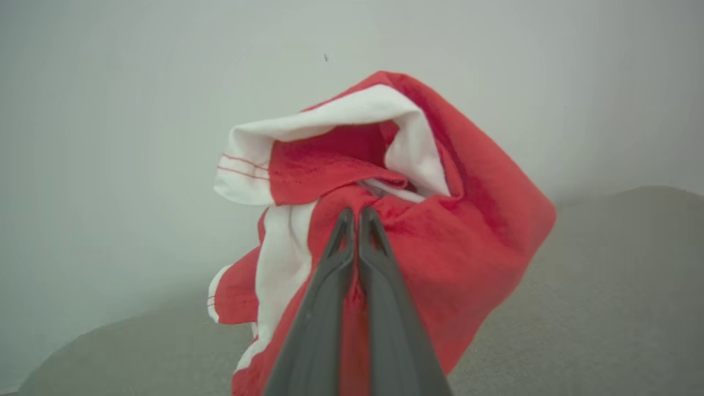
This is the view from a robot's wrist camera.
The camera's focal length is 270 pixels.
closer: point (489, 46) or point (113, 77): point (113, 77)
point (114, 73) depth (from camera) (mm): 317
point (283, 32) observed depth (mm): 341
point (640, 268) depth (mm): 352
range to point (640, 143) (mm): 592
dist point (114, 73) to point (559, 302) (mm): 619
